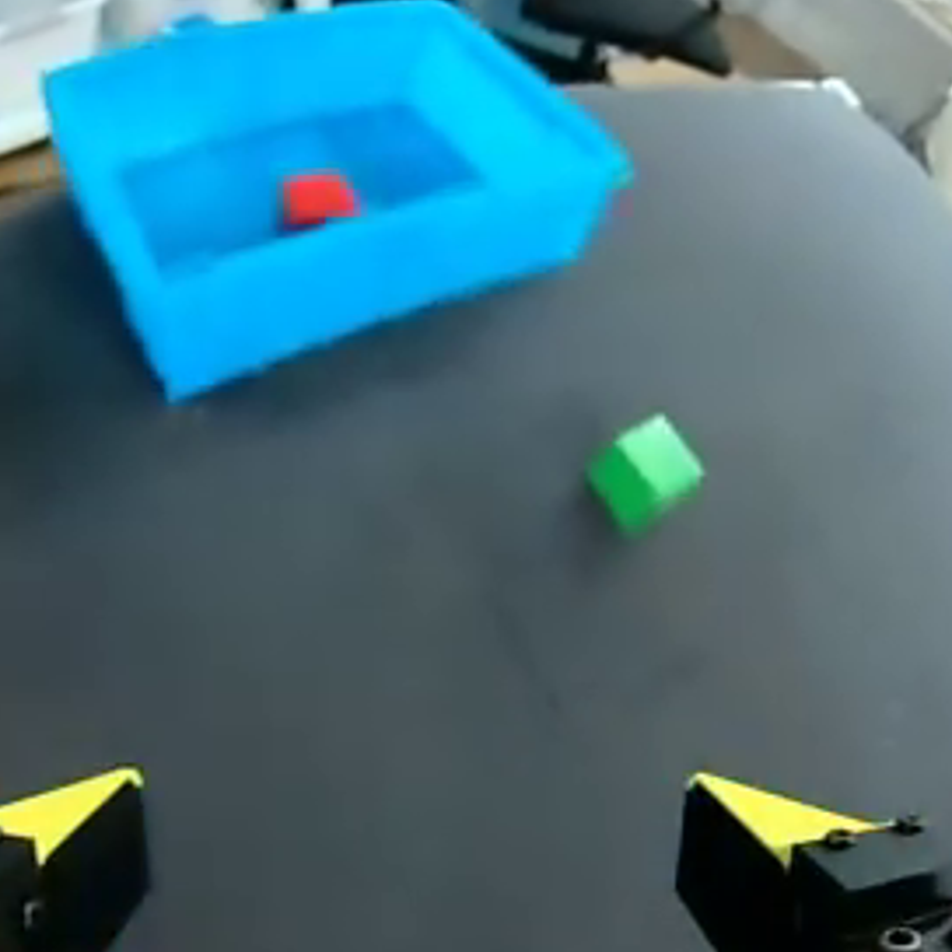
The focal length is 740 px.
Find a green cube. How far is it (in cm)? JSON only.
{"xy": [649, 470], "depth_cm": 28.1}
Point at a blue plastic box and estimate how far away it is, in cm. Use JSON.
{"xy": [138, 110], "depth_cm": 30.8}
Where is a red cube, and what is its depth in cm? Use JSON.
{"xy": [316, 197], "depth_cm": 30.8}
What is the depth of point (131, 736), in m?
0.23
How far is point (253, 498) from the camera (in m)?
0.27
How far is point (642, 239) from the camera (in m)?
0.39
